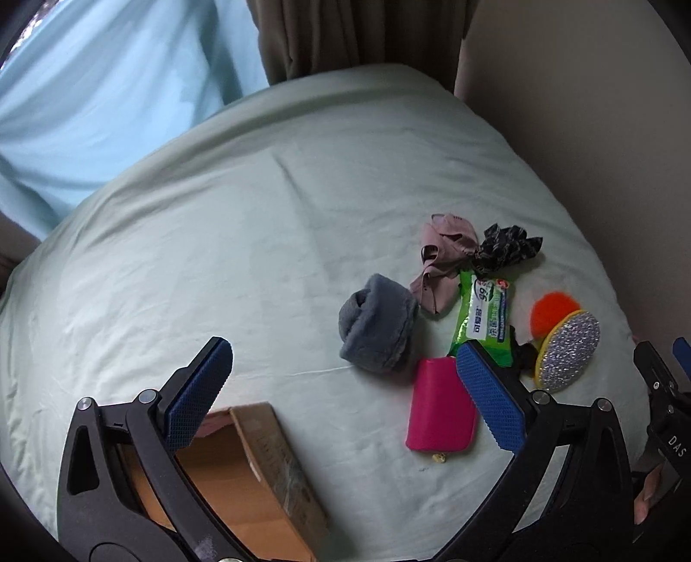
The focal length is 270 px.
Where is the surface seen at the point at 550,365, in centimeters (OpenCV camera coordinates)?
(22.5, 10.4, 21.3)

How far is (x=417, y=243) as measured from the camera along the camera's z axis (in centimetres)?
33.6

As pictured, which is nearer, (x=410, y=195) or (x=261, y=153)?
(x=410, y=195)

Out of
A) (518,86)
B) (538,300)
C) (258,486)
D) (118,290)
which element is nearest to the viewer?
(258,486)

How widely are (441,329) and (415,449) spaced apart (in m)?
0.137

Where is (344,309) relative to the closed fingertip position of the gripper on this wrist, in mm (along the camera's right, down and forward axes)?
(0, 4, 127)

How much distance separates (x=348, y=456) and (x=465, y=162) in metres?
0.466

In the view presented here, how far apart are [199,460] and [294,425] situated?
0.131 metres

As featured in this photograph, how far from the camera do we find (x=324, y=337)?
0.950 ft

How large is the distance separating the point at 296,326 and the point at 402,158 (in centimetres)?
31.3

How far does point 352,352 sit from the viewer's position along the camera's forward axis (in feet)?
0.783

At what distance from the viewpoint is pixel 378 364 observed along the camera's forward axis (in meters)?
0.236

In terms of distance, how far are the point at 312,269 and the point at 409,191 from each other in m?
0.184

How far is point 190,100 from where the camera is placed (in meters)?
0.531

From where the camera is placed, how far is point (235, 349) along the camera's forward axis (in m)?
0.290

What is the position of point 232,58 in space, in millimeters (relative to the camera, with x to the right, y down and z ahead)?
(-298, -560, 494)

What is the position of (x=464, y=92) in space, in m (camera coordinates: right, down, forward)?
(0.351, -0.516, 0.594)

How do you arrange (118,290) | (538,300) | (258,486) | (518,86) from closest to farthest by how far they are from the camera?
(258,486) < (538,300) < (118,290) < (518,86)

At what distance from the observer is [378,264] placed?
326 mm

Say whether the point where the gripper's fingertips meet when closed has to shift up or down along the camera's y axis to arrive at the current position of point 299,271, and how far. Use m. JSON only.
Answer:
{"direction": "up", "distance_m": 0.032}

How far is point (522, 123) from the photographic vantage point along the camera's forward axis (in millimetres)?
464

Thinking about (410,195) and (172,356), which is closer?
(172,356)

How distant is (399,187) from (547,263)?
0.252 m

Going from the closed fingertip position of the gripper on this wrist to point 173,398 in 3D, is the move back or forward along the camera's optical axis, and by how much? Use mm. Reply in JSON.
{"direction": "back", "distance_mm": 61}

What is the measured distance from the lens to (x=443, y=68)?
547 millimetres

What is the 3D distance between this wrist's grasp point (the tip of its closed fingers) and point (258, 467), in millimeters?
136

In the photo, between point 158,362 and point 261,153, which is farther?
point 261,153
